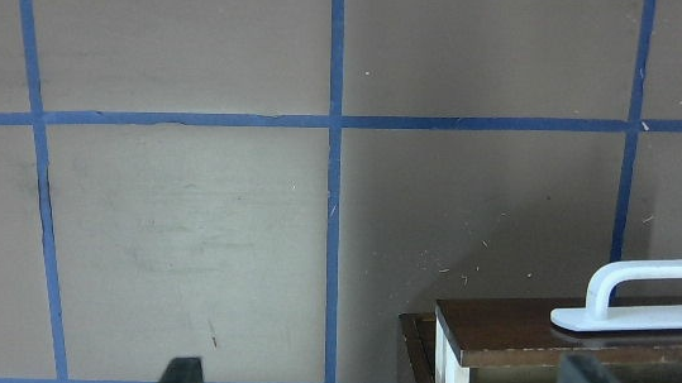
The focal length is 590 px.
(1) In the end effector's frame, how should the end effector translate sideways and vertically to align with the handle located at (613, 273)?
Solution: 0.140 m to the right, 0.028 m down.
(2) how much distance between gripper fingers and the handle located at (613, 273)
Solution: 0.226 m.
